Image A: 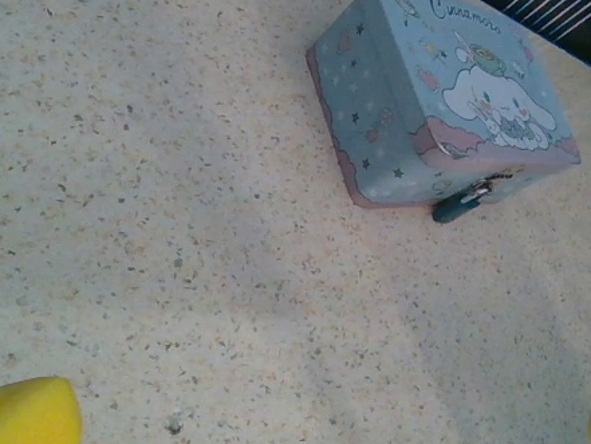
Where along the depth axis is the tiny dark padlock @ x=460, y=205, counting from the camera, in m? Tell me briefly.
The tiny dark padlock @ x=460, y=205 sits 0.355 metres from the camera.
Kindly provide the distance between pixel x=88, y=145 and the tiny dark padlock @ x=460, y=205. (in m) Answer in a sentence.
As the crow flies, pixel x=88, y=145 to the tiny dark padlock @ x=460, y=205 is 0.237 metres.
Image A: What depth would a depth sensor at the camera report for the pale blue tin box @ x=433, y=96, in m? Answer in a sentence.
The distance between the lens and the pale blue tin box @ x=433, y=96 is 0.290 metres.
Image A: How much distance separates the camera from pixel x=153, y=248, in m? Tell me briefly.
From the lens, pixel x=153, y=248 is about 0.247 metres away.
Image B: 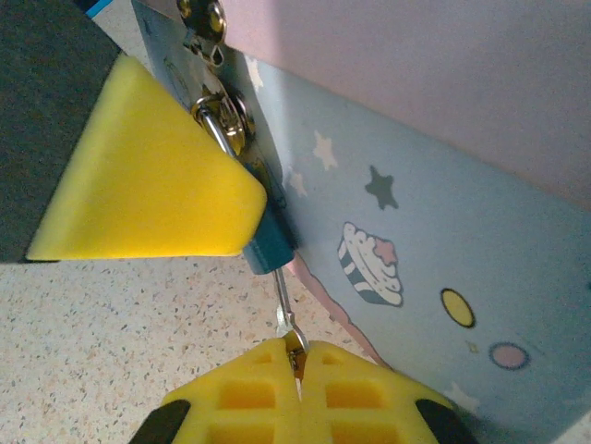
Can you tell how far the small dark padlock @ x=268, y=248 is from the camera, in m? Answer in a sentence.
Seen from the camera, the small dark padlock @ x=268, y=248 lies at a depth of 0.089 metres.
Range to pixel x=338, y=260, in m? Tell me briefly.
In camera coordinates, pixel x=338, y=260 has a depth of 0.077 metres.
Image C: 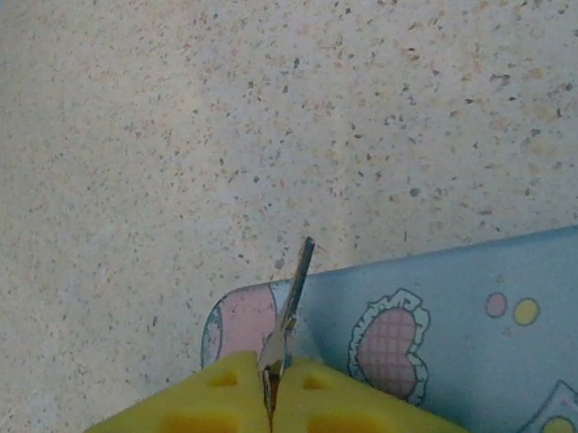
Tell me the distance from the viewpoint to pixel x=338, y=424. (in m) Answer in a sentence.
The estimated depth of pixel x=338, y=424 from the camera is 0.074 metres.
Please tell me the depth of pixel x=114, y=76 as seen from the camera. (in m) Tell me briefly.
Pixel x=114, y=76 has a depth from the camera of 0.315 metres.
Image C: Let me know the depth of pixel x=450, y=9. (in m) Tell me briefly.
The camera is separated from pixel x=450, y=9 by 0.171 metres.
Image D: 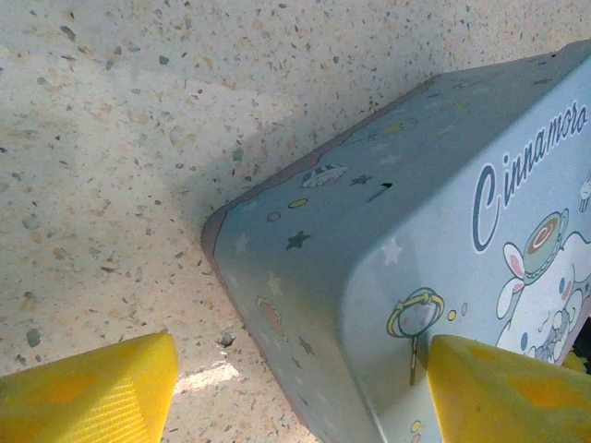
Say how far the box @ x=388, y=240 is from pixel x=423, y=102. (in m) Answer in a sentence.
Pixel x=423, y=102 lies at a distance from the box @ x=388, y=240 of about 0.098 metres.
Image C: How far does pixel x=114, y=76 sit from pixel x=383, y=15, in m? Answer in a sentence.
Measured point to point, pixel x=383, y=15 and pixel x=114, y=76 are 0.193 metres apart.
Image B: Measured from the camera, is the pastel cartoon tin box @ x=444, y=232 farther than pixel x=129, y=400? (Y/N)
N
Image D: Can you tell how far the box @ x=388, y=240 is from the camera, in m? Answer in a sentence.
Judging by eye, the box @ x=388, y=240 is 0.075 metres from the camera.
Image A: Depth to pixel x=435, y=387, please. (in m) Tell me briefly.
The z-distance from the camera to pixel x=435, y=387 is 0.307 metres.
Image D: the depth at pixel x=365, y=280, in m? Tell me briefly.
Pixel x=365, y=280 appears at a camera distance of 0.073 metres.
